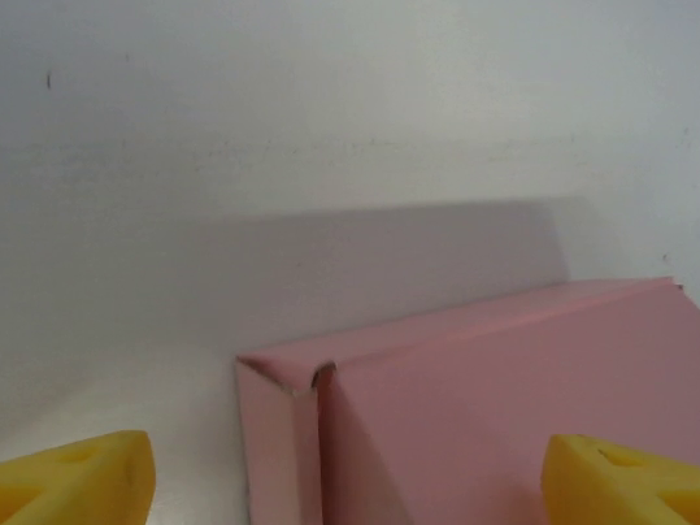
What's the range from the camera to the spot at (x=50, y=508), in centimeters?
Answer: Maybe 6.4 cm.
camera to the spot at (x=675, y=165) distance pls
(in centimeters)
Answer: Estimated at 26.5 cm.
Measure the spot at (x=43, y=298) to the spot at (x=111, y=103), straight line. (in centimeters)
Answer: It's about 4.4 cm.
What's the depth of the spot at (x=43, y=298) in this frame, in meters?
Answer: Around 0.103 m.
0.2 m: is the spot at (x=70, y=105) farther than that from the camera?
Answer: No.
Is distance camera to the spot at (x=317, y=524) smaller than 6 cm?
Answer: No.
